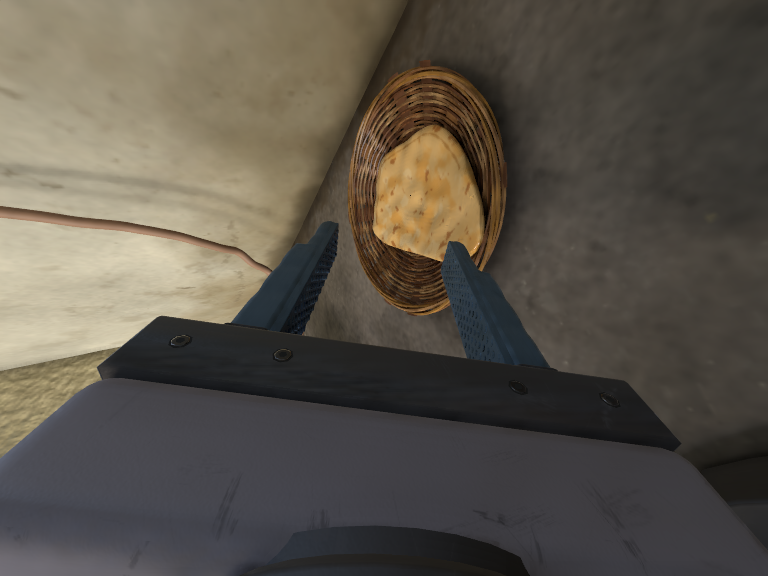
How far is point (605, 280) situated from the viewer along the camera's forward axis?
21.6cm

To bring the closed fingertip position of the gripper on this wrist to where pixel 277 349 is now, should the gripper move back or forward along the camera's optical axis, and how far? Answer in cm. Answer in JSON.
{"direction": "back", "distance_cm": 13.3}

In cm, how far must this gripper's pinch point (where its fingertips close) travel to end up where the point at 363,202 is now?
25.1

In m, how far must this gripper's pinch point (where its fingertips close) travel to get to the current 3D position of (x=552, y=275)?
0.141

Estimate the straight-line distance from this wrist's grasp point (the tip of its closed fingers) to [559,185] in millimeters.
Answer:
143

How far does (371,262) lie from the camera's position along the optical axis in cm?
47.8

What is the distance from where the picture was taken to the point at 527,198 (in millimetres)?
254

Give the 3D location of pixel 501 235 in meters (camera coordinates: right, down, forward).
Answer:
(0.110, -0.049, 0.279)

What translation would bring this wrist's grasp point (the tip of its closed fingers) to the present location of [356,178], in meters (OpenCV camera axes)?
(-0.045, -0.130, 0.225)

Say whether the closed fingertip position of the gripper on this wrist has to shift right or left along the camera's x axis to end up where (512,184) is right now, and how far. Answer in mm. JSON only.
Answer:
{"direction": "right", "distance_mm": 108}

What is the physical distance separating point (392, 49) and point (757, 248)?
0.383 meters

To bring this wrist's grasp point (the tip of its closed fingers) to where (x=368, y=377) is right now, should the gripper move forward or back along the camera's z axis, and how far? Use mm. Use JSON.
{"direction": "back", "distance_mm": 136}

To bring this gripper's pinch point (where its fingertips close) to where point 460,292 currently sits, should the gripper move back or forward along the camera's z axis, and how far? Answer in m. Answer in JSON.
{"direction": "back", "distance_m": 0.047}

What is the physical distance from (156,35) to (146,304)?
0.775 metres

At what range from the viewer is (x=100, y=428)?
0.050m

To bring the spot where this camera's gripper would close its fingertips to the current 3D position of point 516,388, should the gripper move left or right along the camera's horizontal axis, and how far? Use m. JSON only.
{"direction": "right", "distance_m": 0.028}

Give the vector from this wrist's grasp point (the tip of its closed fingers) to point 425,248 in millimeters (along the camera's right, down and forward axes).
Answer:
(42, -17, 130)

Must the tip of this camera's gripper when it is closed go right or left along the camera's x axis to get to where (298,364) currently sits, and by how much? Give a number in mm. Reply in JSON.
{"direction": "left", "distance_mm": 25}

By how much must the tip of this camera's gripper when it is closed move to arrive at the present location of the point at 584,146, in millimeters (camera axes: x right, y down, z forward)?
(138, -74, 7)

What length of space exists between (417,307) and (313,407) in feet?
0.975
